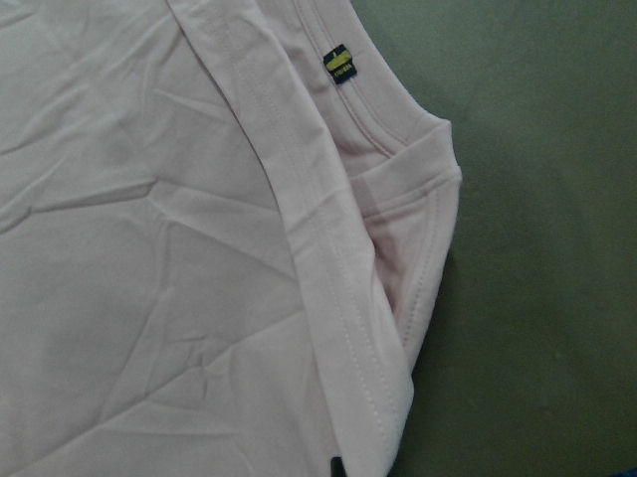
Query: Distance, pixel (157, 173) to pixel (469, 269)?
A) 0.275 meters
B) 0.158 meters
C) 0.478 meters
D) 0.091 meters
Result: B) 0.158 meters
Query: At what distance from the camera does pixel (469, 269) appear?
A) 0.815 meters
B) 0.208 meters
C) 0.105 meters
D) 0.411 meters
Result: B) 0.208 meters
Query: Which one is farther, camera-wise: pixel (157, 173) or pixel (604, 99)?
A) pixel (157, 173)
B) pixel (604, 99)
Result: A) pixel (157, 173)
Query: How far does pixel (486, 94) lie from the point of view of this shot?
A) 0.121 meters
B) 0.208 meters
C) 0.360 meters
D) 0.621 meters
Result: B) 0.208 meters
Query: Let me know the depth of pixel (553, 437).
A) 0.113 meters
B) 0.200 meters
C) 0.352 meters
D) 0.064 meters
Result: B) 0.200 meters
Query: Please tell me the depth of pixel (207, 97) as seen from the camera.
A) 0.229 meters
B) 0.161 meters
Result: A) 0.229 meters
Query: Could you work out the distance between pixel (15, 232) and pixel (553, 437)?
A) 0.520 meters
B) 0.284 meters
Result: B) 0.284 meters
